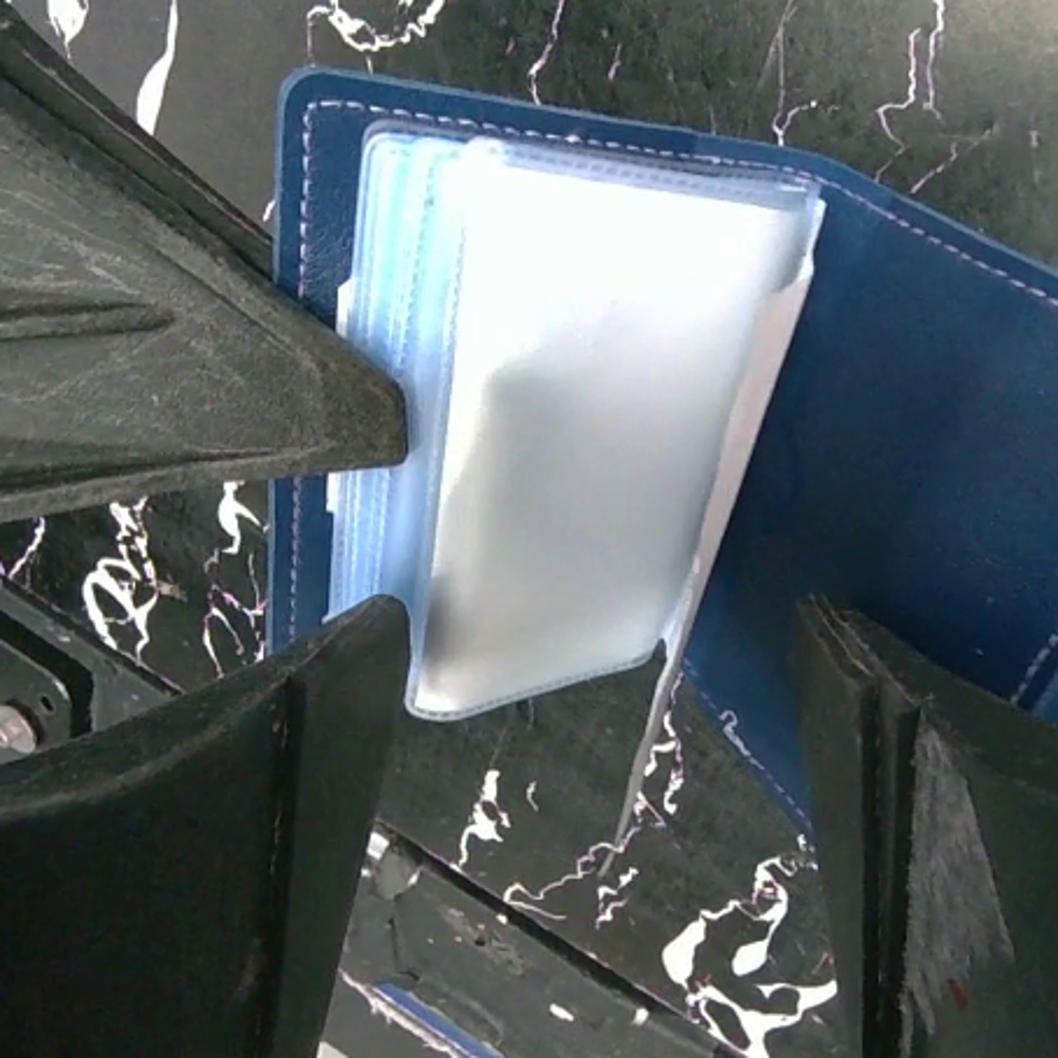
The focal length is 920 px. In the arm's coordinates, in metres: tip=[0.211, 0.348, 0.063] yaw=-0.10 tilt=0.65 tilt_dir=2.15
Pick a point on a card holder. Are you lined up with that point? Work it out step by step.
Card holder: at (581, 313)
Where the gripper would land, going straight down: (623, 585)
Gap right in the picture ~ -0.001 m
Gap up in the picture ~ 0.049 m
Picture right, in the arm's axes = (cos(yaw), sin(yaw)) = (cos(-0.10), sin(-0.10)) = (0.995, -0.100)
Picture up, in the arm's axes = (-sin(yaw), cos(yaw)) = (0.100, 0.995)
Move = gap right * picture right + gap up * picture up = -0.001 * (0.995, -0.100) + 0.049 * (0.100, 0.995) = (0.004, 0.049) m
Target = tip + move = (0.211, 0.348) + (0.004, 0.049) = (0.215, 0.397) m
Length of the move = sqrt(0.004**2 + 0.049**2) = 0.049 m
Lined up (within 0.02 m)? 0.049 >= 0.02, so no
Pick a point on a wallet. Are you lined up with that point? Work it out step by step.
Wallet: at (716, 381)
Where the gripper would land, going straight down: (623, 585)
Gap right in the picture ~ 0.012 m
Gap up in the picture ~ 0.036 m
Picture right, in the arm's axes = (cos(yaw), sin(yaw)) = (cos(-0.10), sin(-0.10)) = (0.995, -0.100)
Picture up, in the arm's axes = (-sin(yaw), cos(yaw)) = (0.100, 0.995)
Move = gap right * picture right + gap up * picture up = 0.012 * (0.995, -0.100) + 0.036 * (0.100, 0.995) = (0.016, 0.035) m
Target = tip + move = (0.211, 0.348) + (0.016, 0.035) = (0.227, 0.383) m
Length of the move = sqrt(0.016**2 + 0.035**2) = 0.038 m
Lined up (within 0.02 m)? 0.038 >= 0.02, so no
